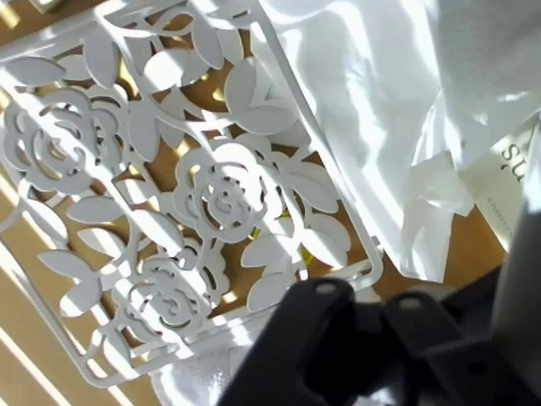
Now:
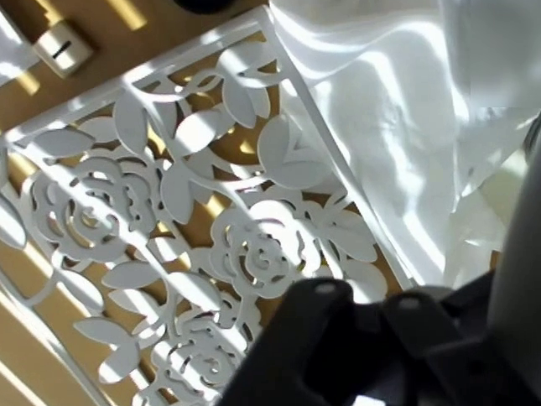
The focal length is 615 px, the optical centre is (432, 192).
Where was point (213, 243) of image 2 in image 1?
[177, 184]
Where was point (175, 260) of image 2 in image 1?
[144, 203]
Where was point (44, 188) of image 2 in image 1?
[14, 116]
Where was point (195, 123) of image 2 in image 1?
[164, 60]
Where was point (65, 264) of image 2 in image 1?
[32, 194]
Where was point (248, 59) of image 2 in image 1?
[218, 0]
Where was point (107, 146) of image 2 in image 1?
[82, 84]
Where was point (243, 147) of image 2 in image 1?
[216, 94]
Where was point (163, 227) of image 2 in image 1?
[133, 169]
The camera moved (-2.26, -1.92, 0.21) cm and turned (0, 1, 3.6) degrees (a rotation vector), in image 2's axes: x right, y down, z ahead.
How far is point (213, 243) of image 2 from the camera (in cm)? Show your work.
Same point in image 1: (177, 184)
Lens distortion: small
Without the rotation = (177, 184) rotated by (0, -1, -3.6) degrees = (164, 200)
Shift in x = 164 − 213 = -49 px
Pixels from centre = 164 − 432 = -268 px
Depth = (focal length × move right − pixels from centre × move ahead) / shift = (615 × (-2.26) − (-268) × 0.21) / (-49) = (-1389.9 − (-56.28)) / (-49) = -1333.62 / (-49) = 27.2 cm
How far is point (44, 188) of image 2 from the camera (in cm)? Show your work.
Same point in image 1: (14, 116)
Lens distortion: small
Without the rotation = (14, 116) rotated by (0, -1, -3.6) degrees = (-6, 142)
Shift in x = -6 − 44 = -50 px
Pixels from centre = -6 − 432 = -438 px
Depth = (focal length × move right − pixels from centre × move ahead) / shift = (615 × (-2.26) − (-438) × 0.21) / (-50) = (-1389.9 − (-91.98)) / (-50) = -1297.92 / (-50) = 26.0 cm
